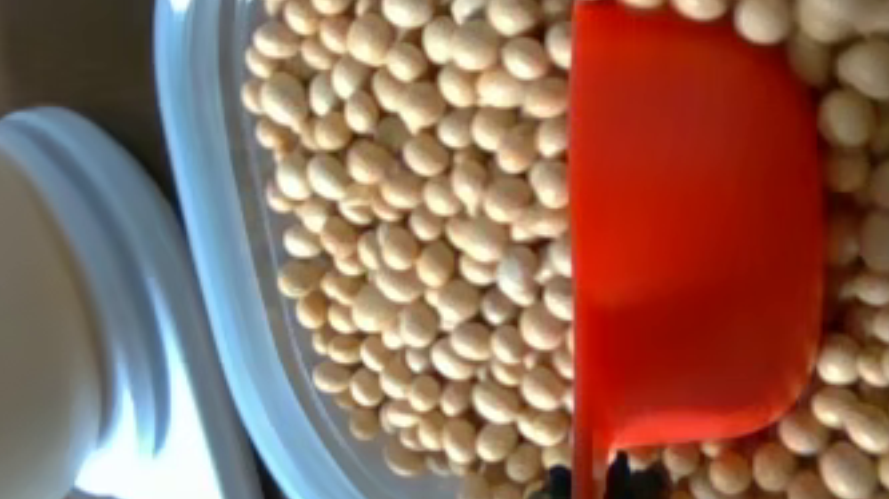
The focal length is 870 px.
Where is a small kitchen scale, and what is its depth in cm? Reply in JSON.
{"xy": [169, 494], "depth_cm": 32.3}
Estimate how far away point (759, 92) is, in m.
0.10
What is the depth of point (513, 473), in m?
0.14
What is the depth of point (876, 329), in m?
0.10
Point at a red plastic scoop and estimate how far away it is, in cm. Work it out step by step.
Position in the image: (698, 201)
Endpoints: (575, 276), (824, 274)
Size in the image = √((824 − 575)² + (276 − 274)²) = 249 px
Physical size ≈ 2.9 cm
Distance from the camera = focal length × physical size ÷ size in the image = 870 × 2.9 ÷ 249 = 10.1 cm
